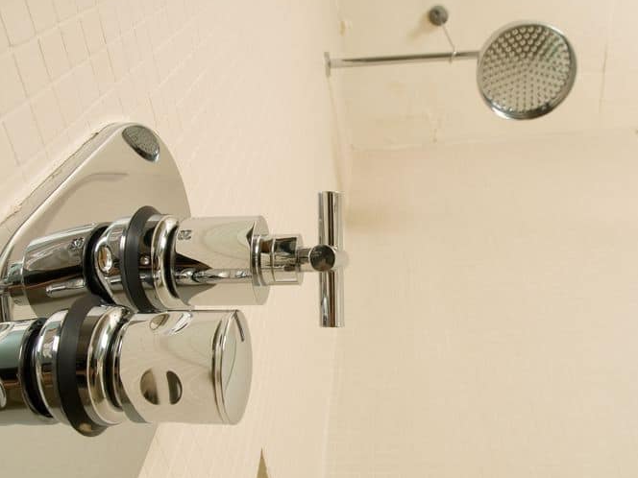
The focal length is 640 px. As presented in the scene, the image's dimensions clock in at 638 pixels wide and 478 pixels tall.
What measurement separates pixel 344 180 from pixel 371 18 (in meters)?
0.62

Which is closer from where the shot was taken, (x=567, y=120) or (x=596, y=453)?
(x=596, y=453)

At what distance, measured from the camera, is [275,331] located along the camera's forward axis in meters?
0.80

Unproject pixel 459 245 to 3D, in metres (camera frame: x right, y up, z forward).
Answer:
(0.38, -0.02, 1.70)

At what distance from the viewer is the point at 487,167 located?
210cm

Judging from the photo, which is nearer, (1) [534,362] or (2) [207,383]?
(2) [207,383]

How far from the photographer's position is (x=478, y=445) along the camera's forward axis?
3.77 ft

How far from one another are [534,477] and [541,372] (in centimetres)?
26

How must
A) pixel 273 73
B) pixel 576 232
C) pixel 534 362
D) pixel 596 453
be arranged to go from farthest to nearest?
pixel 576 232, pixel 534 362, pixel 596 453, pixel 273 73

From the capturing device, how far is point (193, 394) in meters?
0.24

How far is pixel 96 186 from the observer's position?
1.04ft

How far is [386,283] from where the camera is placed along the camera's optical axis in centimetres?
160

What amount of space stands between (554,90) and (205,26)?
3.47ft

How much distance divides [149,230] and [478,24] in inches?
81.9

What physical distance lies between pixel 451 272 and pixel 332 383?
0.47 metres

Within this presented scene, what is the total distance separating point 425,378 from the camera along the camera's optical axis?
131 cm

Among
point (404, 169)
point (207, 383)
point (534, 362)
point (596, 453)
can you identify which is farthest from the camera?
point (404, 169)

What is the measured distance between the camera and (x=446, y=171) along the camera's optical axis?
212 cm

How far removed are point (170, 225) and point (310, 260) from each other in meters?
0.07

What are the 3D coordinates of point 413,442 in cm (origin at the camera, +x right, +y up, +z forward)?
(18, -38, 118)

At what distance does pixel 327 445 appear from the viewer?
120 centimetres

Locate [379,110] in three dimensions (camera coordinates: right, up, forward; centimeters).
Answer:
(22, 47, 233)

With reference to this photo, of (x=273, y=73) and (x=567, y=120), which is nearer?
(x=273, y=73)
